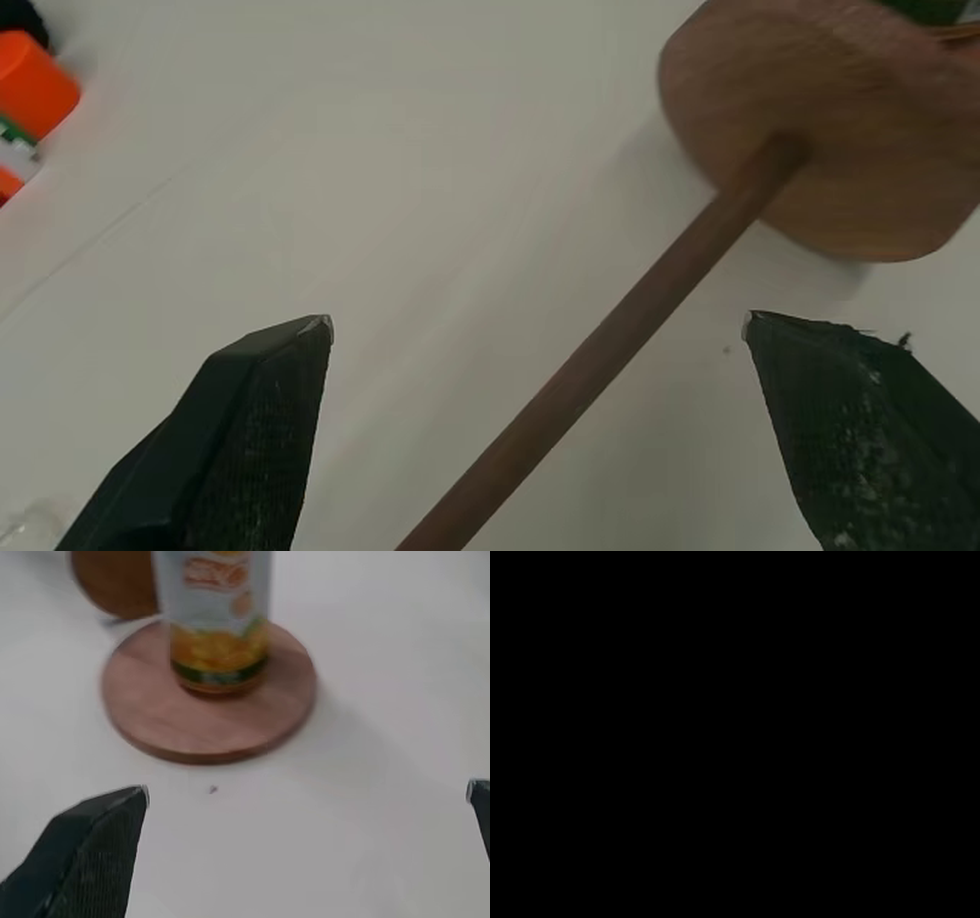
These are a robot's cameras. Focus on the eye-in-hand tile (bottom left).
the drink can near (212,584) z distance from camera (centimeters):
25.0
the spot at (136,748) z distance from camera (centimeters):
30.0
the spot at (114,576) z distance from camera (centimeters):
35.3
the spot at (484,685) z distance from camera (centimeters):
34.7
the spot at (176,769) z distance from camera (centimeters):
28.9
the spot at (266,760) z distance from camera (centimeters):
29.3
